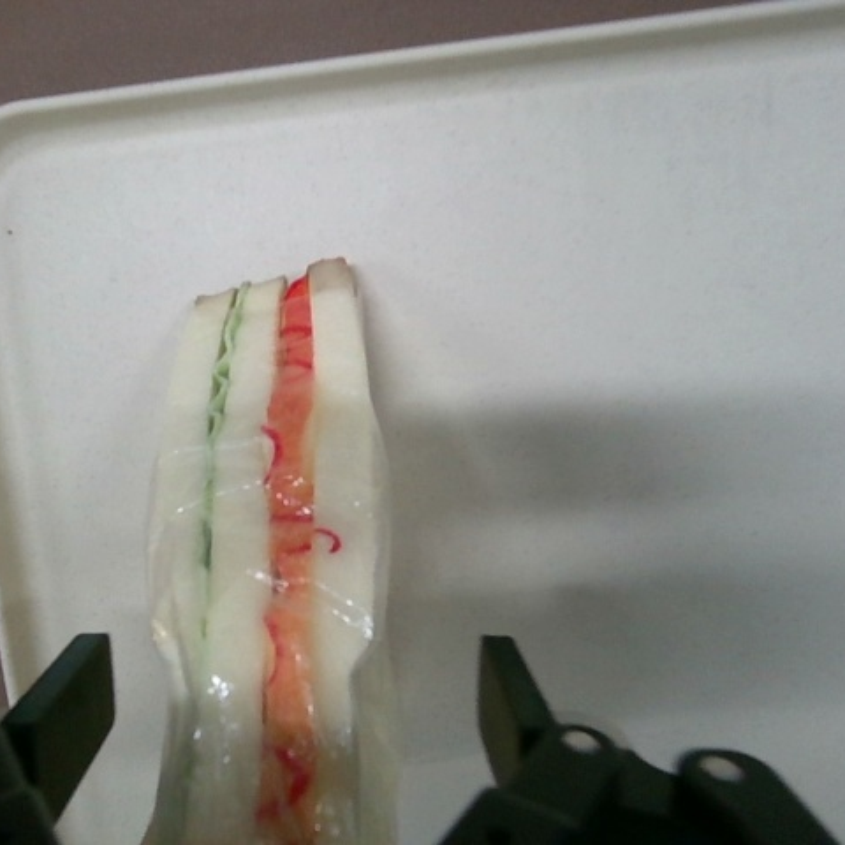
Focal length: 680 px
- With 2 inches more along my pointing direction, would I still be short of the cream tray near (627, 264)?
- Nope
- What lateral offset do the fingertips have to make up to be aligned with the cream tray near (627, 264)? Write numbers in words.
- Three inches right
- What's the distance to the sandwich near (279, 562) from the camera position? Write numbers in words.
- Five inches
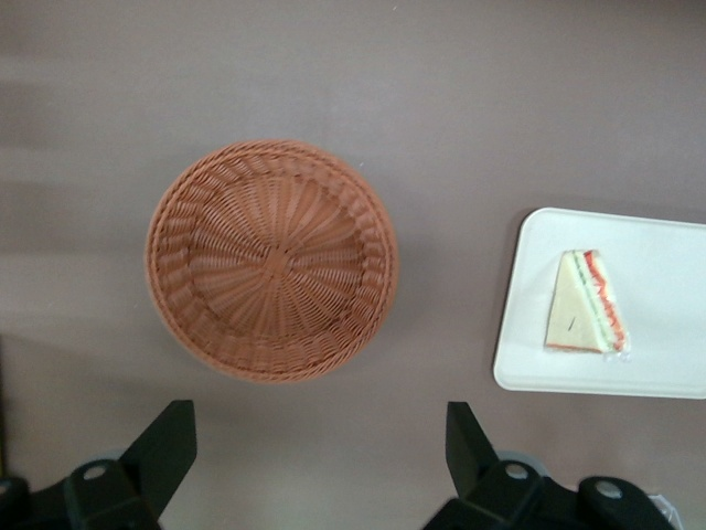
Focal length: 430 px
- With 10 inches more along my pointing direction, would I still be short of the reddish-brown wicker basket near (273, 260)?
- Yep
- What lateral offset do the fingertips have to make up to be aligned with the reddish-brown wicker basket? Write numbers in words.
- Four inches left
